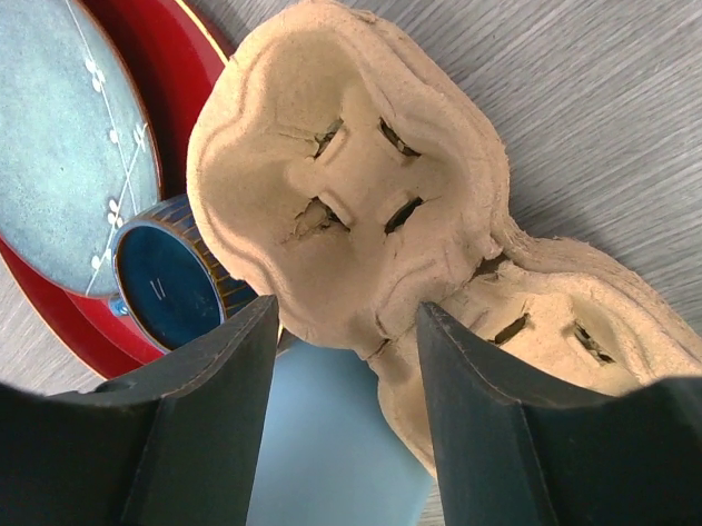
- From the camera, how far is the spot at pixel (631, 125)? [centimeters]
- 16 cm
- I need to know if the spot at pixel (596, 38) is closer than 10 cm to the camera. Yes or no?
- no
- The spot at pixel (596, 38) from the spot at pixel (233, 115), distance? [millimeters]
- 132 mm
